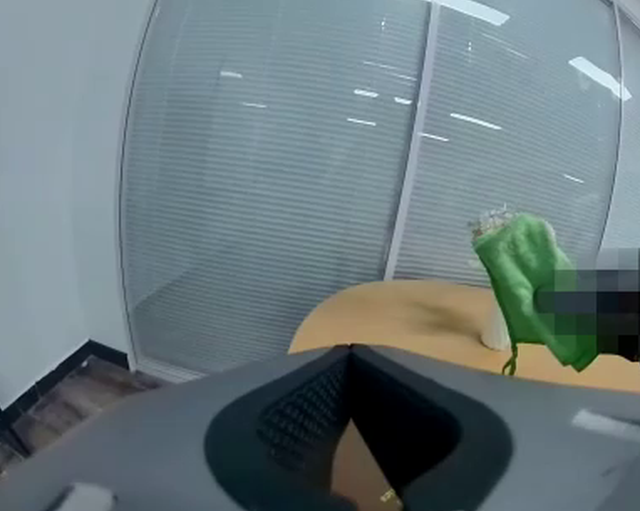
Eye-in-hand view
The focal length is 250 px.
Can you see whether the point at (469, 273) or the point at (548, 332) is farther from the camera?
point at (469, 273)
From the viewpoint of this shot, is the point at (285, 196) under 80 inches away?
Yep
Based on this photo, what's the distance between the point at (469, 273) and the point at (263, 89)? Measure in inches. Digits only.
40.7
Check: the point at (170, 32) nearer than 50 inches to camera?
Yep
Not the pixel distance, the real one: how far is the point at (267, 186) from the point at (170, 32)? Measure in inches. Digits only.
29.9
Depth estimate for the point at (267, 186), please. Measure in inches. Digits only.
33.6
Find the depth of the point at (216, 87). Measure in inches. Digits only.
30.1
